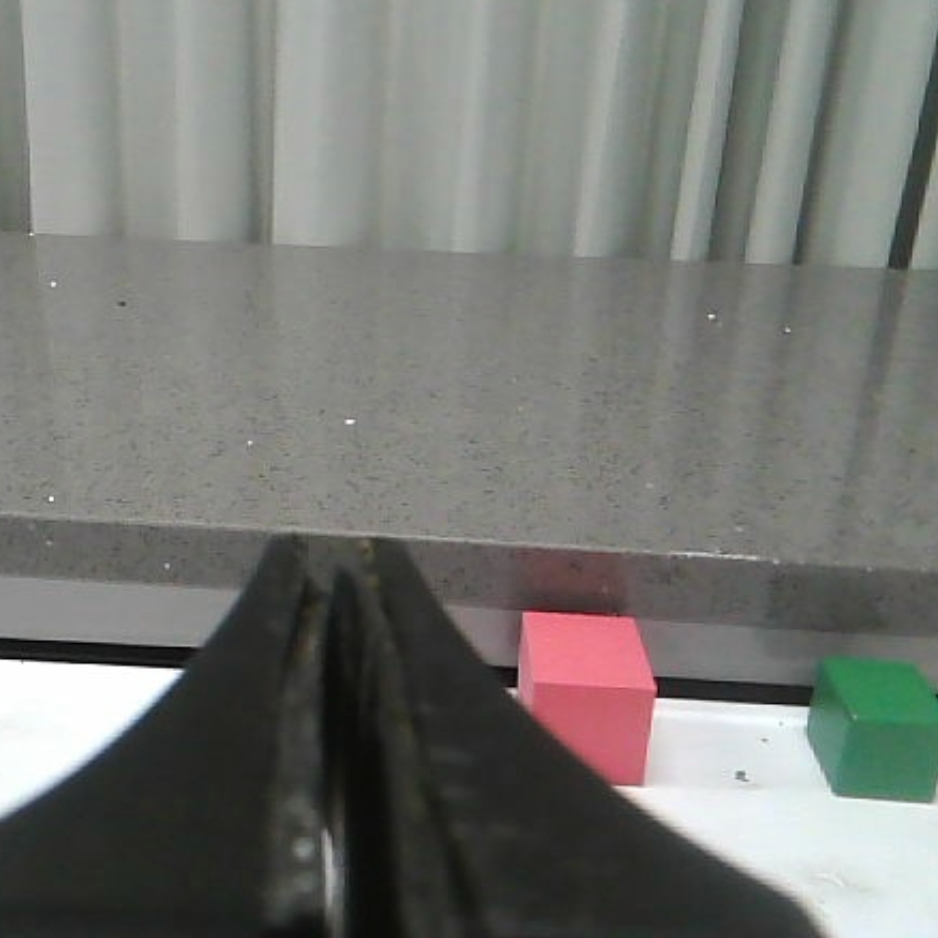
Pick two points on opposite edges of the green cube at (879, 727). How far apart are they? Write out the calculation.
Physical span ≈ 6.9 cm
Opposite edges: (873, 798), (886, 659)
Span in pixels = √((886 − 873)² + (798 − 659)²) = 140 px
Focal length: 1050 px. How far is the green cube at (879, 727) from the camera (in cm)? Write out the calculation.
Depth = focal length × physical span ÷ span in pixels = 1050 × 6.9 ÷ 140 = 51.8 cm
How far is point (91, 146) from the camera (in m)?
1.186
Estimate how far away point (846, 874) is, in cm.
48.7
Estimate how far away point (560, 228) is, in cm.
117.7
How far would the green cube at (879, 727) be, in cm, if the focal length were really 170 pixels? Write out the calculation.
Depth = focal length × physical span ÷ span in pixels = 170 × 6.9 ÷ 140 = 8.4 cm
